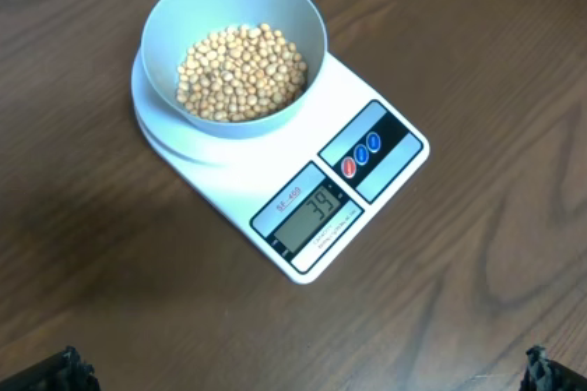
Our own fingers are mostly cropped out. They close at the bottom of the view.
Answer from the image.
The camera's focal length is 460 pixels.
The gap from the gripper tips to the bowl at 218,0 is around 30.5 cm.
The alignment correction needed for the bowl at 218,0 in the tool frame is 6.5 cm left and 7.3 cm up.
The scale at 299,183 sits 24.9 cm from the gripper's fingertips.
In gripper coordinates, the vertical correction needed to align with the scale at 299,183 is 4.9 cm down.
